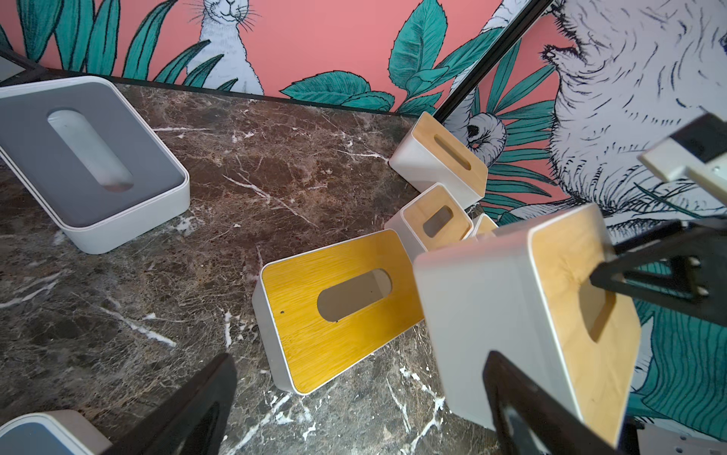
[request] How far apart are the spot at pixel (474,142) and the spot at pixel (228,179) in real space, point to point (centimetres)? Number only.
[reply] 71.1
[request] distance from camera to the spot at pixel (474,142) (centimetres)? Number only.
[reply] 79.5
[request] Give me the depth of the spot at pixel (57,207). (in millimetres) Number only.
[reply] 248
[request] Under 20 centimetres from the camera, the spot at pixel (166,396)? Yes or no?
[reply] No.
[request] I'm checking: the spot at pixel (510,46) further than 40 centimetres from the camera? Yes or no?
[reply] Yes.
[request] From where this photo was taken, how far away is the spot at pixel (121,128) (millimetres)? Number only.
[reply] 309
